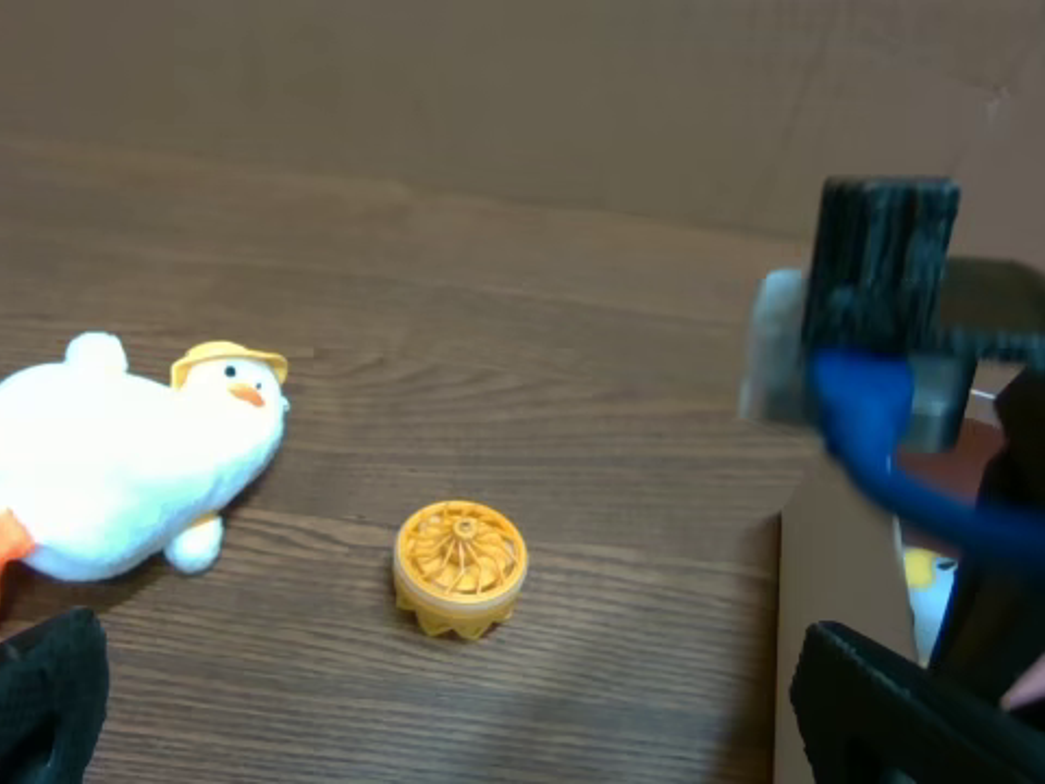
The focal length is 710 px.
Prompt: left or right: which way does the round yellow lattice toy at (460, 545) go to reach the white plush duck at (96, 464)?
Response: Left.

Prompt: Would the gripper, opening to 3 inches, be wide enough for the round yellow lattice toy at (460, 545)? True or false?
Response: True.

